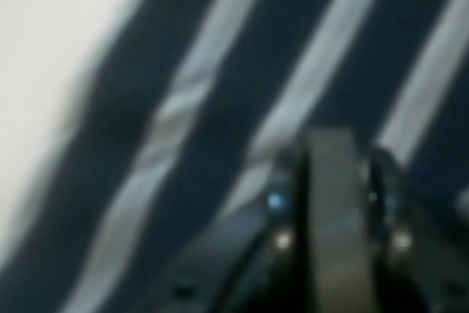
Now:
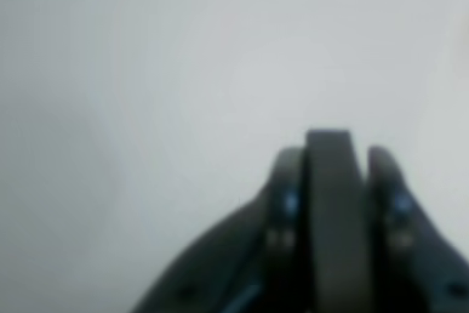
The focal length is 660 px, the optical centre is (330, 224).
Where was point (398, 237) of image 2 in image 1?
on the gripper
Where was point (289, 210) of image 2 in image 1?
on the gripper
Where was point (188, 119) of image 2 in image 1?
out of view
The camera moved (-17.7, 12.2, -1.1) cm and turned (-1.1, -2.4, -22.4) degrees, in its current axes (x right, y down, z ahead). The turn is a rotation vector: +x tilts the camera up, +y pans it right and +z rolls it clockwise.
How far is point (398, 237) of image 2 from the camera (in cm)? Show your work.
Match in image 1: it moves with the camera, so can't triangulate
Depth ≈ 9.3 cm
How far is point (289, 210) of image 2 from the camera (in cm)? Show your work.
Match in image 1: it moves with the camera, so can't triangulate
Depth ≈ 9.7 cm
